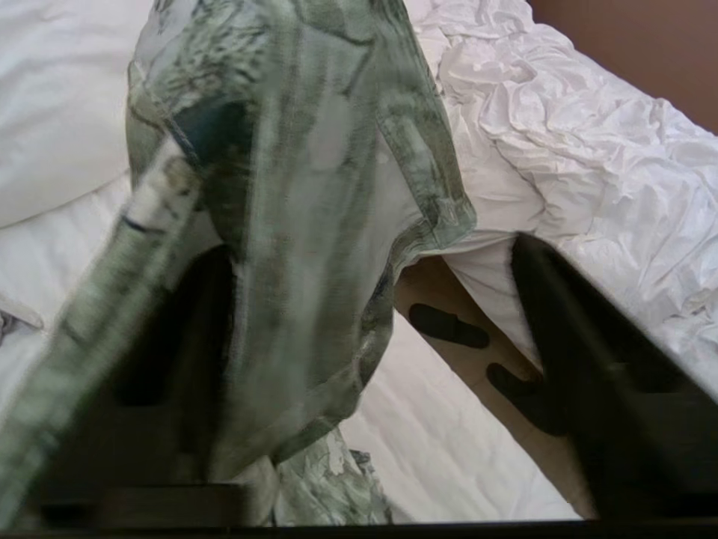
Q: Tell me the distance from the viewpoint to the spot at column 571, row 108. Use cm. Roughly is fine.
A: 129 centimetres.
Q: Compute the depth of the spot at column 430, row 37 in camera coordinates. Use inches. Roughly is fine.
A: 52 inches.
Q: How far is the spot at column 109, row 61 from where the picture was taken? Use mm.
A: 781 millimetres.
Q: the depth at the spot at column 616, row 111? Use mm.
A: 1358 millimetres.
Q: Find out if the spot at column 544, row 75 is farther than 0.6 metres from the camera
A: Yes.
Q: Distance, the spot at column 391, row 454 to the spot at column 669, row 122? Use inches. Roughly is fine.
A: 49 inches.
